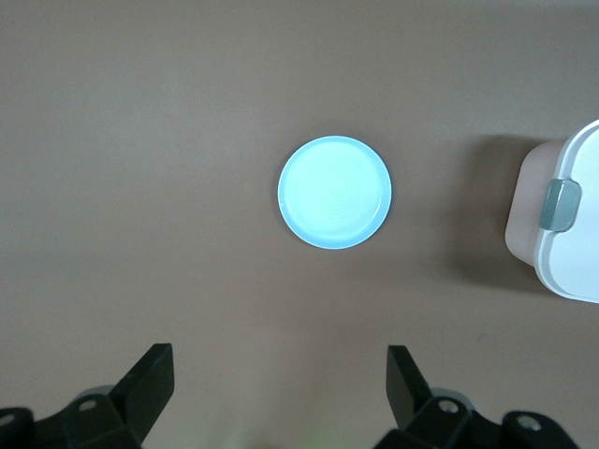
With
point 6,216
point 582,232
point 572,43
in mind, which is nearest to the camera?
point 582,232

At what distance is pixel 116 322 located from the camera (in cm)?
66.6

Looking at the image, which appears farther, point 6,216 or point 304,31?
point 6,216

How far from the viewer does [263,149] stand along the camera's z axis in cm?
60.4

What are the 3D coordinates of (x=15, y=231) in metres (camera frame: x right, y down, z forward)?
(-0.513, 0.005, 0.642)

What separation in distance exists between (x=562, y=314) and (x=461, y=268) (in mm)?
201

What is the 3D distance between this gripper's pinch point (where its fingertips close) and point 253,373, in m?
0.558

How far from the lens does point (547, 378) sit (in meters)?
0.660

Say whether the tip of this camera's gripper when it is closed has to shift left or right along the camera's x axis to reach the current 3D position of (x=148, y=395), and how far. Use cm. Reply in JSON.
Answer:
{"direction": "left", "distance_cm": 4.4}

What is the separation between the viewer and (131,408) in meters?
0.116

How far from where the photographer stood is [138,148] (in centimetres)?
61.0

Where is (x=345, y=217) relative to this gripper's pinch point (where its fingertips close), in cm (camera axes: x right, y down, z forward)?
(8.3, -8.1, 44.9)

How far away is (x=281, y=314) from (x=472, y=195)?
38.8cm

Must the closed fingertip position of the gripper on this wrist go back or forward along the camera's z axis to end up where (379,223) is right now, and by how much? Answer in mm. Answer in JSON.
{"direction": "forward", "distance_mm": 441}

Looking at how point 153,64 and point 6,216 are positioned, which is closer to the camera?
point 153,64

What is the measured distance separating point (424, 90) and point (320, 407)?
593 millimetres

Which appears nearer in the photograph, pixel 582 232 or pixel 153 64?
pixel 582 232

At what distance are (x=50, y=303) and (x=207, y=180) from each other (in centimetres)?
37.9

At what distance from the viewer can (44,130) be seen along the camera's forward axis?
0.610 metres

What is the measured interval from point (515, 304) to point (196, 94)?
65.7 cm

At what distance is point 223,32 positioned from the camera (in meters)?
0.574

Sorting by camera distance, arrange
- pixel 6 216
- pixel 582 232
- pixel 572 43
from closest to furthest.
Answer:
pixel 582 232
pixel 572 43
pixel 6 216

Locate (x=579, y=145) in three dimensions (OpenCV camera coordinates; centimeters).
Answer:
(34.2, -10.3, 44.4)

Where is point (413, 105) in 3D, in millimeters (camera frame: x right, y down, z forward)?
(179, -200, 585)

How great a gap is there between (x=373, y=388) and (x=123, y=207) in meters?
0.560

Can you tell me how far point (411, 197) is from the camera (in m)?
0.611

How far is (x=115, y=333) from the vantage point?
2.199 feet
